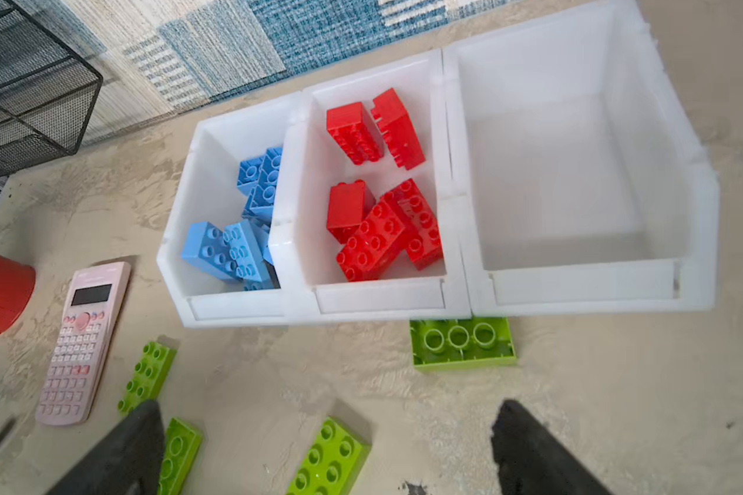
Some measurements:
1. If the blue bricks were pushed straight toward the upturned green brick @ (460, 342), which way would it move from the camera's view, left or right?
right
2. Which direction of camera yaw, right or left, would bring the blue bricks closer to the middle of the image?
left
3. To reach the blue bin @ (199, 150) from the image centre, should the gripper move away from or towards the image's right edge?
away from
